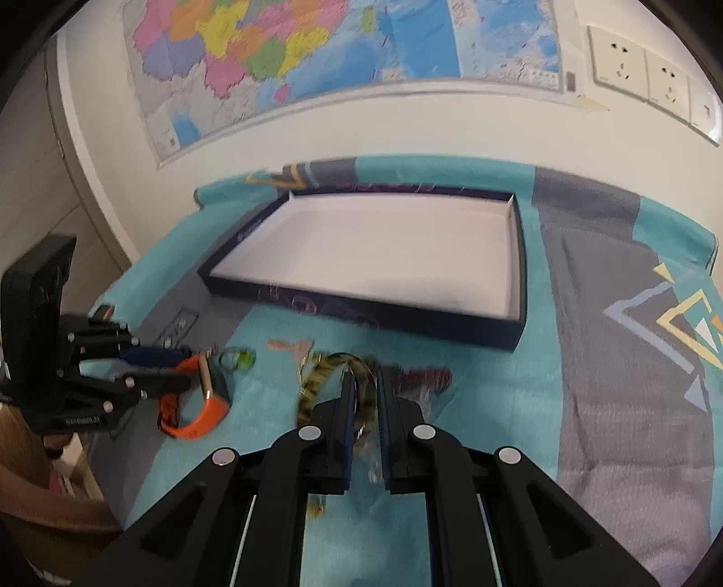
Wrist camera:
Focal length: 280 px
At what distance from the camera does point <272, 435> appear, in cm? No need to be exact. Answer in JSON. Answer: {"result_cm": 15}
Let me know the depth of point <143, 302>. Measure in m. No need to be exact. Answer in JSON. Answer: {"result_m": 0.30}
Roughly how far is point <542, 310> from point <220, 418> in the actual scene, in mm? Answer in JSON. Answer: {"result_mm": 244}
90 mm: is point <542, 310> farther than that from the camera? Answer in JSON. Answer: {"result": true}
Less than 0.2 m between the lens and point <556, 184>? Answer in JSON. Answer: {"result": false}
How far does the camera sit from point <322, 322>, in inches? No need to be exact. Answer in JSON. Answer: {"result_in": 8}
